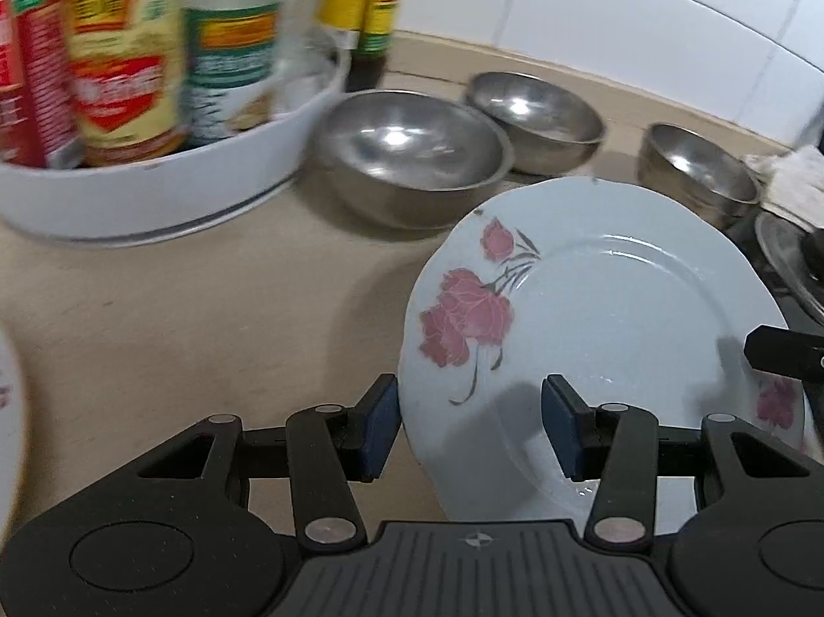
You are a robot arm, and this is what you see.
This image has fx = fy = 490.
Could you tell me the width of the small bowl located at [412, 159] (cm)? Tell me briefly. My estimate is 10.5cm.
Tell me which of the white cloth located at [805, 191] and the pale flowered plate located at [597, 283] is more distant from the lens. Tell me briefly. Farther: the white cloth
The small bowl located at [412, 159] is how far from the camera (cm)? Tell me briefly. Estimated at 30.5cm.
